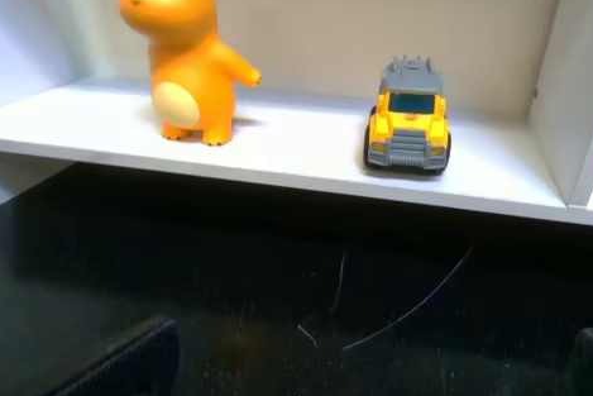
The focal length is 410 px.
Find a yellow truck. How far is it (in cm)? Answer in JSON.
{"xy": [409, 114], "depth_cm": 29.0}
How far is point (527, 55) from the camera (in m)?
0.414
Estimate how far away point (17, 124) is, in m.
0.374
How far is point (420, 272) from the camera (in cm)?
35.8
